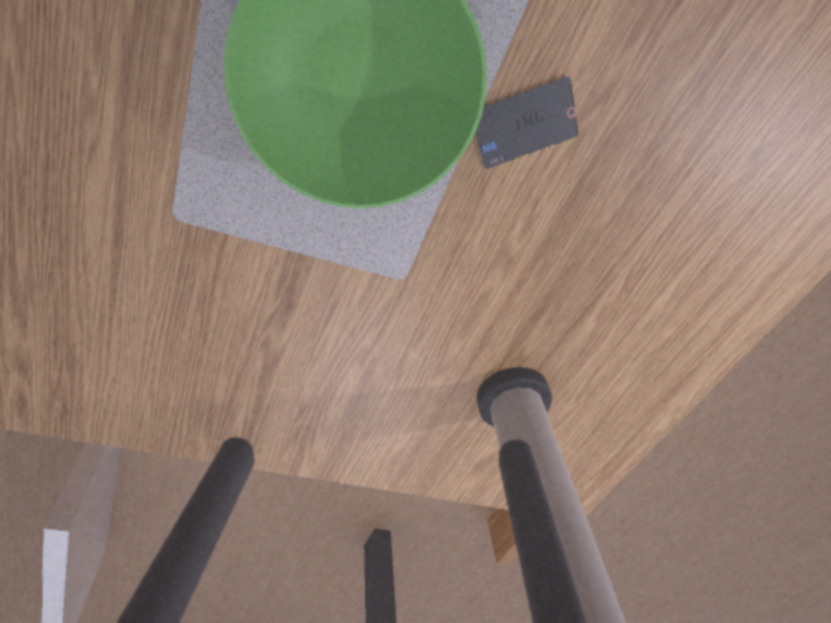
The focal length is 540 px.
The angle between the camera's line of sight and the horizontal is 52 degrees.
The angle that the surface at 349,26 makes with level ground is 0 degrees.
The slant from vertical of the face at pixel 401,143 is 50 degrees.
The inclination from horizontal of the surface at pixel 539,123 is 0 degrees.
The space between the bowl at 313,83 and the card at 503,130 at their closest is 1.3 inches.
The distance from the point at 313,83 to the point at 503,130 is 6.4 inches.
